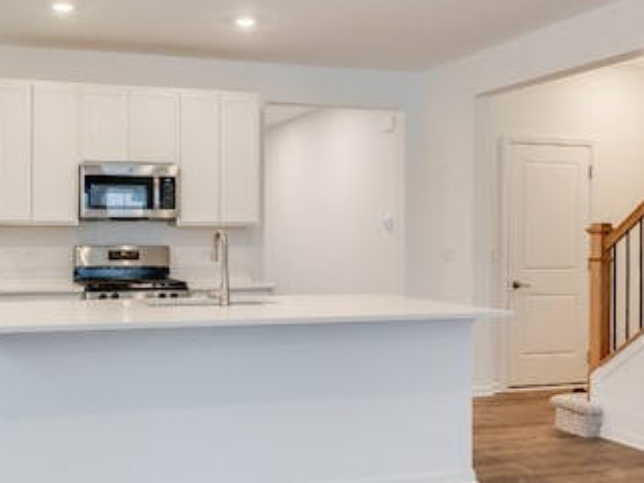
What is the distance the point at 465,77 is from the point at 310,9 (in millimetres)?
1884

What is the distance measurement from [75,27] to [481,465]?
357cm

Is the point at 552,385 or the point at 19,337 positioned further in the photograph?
the point at 552,385

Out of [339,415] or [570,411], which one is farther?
[570,411]

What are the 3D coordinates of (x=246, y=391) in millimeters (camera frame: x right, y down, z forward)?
(-348, 680, 3456)

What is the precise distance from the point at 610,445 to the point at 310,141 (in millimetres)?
4682

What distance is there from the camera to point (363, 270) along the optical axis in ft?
23.9

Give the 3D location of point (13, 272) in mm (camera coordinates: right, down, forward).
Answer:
(-2227, 227, 5253)

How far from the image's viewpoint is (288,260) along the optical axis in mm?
9040

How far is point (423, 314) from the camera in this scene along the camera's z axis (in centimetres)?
356

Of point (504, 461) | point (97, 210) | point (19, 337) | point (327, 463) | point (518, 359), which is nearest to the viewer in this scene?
point (19, 337)

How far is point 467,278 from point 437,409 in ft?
7.57

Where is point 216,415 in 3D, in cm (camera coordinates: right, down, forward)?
(-48, 78, 339)

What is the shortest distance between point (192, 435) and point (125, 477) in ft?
1.11

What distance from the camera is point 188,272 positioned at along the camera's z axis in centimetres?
583

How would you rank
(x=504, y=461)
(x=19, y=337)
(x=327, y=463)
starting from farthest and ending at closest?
(x=504, y=461)
(x=327, y=463)
(x=19, y=337)

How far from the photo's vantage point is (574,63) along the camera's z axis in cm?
505

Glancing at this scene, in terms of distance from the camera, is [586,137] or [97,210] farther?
[586,137]

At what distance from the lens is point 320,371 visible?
3.61 meters

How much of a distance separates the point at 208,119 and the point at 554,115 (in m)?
2.93

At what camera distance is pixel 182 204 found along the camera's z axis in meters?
5.46

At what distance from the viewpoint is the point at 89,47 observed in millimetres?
5280

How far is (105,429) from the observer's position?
3169 mm
